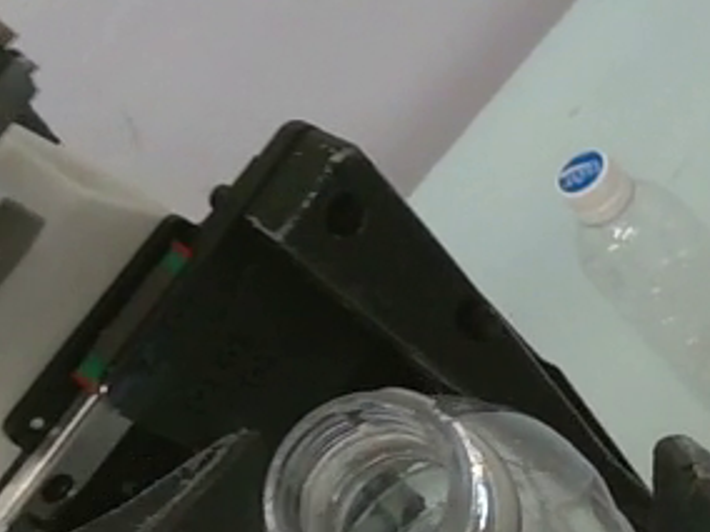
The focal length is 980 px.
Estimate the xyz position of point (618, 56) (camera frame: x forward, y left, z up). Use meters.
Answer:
(0.819, -0.223, 0.177)

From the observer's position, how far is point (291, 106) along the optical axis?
88.9 cm

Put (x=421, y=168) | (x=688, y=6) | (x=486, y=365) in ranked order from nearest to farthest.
(x=486, y=365) < (x=688, y=6) < (x=421, y=168)

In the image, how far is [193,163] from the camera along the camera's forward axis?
0.869 m

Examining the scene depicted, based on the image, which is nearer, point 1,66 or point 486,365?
point 1,66

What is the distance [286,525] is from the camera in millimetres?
149

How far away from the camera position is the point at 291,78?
0.879 meters

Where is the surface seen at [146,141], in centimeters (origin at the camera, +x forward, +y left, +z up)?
(84.4, 17.0, 10.2)

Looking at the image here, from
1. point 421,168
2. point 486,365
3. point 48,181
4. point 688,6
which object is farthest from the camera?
point 421,168

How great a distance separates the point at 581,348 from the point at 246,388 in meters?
0.522

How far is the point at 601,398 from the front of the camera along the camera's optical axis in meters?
0.636

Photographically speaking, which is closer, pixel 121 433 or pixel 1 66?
pixel 1 66

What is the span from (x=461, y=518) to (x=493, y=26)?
864 millimetres

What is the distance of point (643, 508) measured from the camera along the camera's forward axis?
0.596ft

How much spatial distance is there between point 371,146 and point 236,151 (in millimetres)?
132

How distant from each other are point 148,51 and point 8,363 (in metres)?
0.685

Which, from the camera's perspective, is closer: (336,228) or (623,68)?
(336,228)

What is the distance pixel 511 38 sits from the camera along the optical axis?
95.8 cm

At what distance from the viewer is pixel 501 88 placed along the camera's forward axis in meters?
0.900

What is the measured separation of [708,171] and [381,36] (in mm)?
342

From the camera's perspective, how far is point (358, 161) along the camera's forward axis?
165 mm

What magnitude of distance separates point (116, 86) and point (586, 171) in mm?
479

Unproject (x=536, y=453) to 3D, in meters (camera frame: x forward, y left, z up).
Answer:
(0.147, -0.028, -0.029)
